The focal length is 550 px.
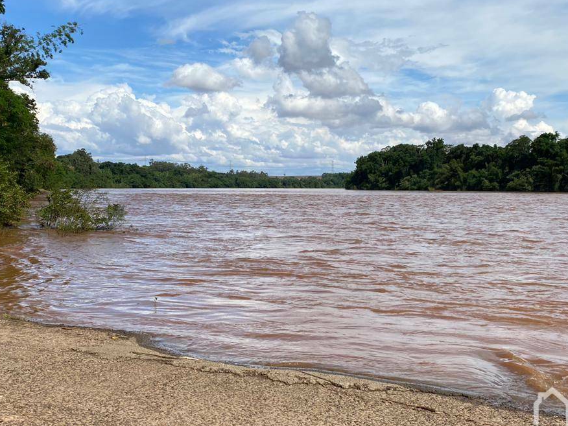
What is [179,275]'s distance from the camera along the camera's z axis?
430 inches

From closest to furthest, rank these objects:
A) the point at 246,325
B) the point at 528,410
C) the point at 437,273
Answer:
the point at 528,410, the point at 246,325, the point at 437,273

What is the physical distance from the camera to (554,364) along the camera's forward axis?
203 inches

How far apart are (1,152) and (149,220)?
7.32 metres

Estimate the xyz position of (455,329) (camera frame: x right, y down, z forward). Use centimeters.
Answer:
(205, 139, 654)

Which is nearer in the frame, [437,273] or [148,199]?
[437,273]

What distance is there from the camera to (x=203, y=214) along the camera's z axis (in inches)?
1325

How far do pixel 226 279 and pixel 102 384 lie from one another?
6.41m

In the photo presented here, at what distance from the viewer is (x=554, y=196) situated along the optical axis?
6360 cm

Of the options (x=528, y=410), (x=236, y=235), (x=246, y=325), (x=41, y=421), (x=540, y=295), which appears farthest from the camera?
(x=236, y=235)

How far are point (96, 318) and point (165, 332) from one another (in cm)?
135

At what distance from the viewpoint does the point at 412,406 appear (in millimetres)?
3757

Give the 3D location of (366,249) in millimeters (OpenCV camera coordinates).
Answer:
(2219, 994, 14806)

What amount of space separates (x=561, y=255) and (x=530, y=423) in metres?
11.3

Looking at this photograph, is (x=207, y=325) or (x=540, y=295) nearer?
(x=207, y=325)

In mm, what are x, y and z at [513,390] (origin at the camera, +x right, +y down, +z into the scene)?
(1848, 1426, 4408)

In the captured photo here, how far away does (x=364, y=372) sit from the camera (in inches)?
192

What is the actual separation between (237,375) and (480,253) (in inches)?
425

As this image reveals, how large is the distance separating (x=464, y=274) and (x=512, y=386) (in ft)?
20.8

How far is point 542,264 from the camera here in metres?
11.9

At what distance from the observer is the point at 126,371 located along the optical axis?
14.2 ft

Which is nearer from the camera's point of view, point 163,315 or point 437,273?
point 163,315

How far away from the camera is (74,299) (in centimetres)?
865
